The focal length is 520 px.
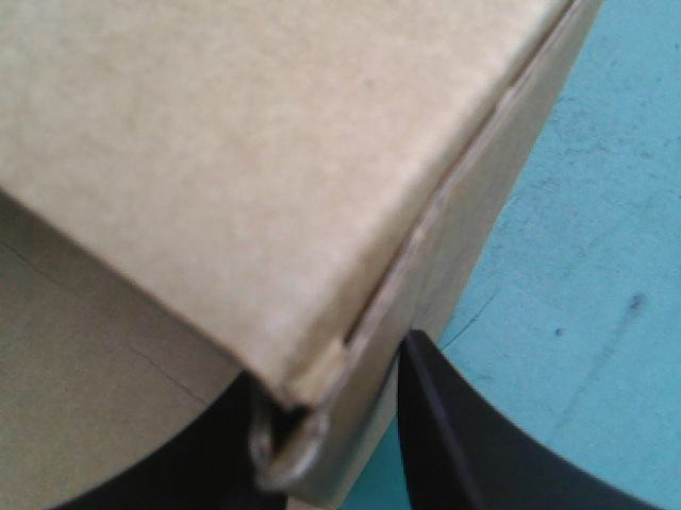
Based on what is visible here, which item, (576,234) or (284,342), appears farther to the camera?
(576,234)

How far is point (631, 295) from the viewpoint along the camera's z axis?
242mm

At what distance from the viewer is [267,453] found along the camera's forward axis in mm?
77

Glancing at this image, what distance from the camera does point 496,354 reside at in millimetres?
238

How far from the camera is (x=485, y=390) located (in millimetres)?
233

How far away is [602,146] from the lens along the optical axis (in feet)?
0.882

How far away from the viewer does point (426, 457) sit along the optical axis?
9.0 cm

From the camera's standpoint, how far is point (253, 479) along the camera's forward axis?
7.3cm

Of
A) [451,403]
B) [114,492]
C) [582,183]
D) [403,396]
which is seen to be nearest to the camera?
[114,492]

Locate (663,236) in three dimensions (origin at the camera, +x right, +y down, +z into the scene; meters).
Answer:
(0.153, 0.003, 0.250)

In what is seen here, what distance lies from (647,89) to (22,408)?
0.342 meters

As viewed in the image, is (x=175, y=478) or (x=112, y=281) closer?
(x=175, y=478)

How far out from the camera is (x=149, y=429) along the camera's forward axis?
0.758 ft

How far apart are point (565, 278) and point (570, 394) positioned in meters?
0.052

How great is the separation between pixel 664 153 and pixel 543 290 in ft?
0.316

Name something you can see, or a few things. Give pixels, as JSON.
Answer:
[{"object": "box wall", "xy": [266, 160]}]

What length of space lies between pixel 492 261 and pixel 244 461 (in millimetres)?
201

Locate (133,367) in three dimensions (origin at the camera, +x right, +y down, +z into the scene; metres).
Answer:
(-0.094, 0.062, 0.241)
